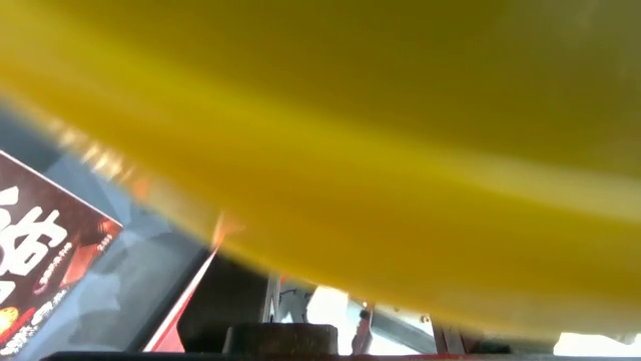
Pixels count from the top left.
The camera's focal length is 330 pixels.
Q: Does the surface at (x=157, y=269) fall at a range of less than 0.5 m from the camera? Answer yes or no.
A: Yes.
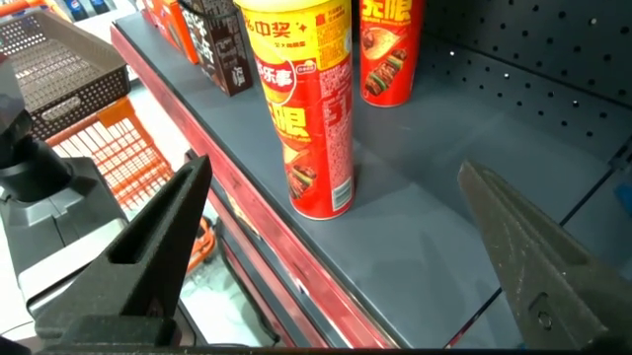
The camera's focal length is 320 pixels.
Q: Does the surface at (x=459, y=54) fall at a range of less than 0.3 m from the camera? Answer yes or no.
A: No.
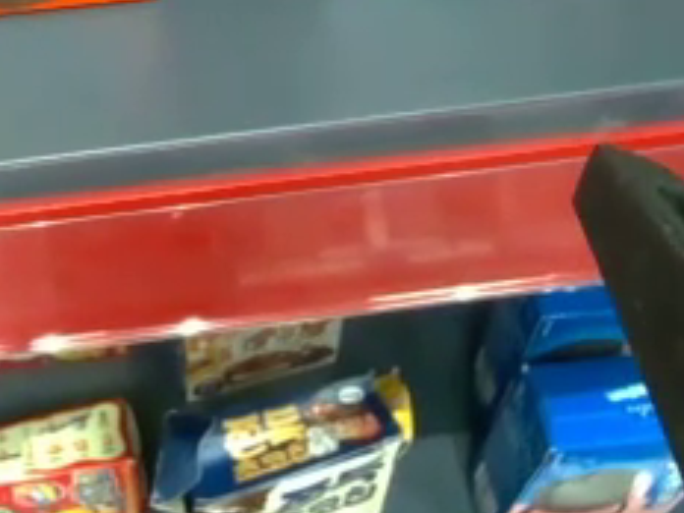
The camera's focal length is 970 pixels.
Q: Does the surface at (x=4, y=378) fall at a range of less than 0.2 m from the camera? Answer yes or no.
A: No.
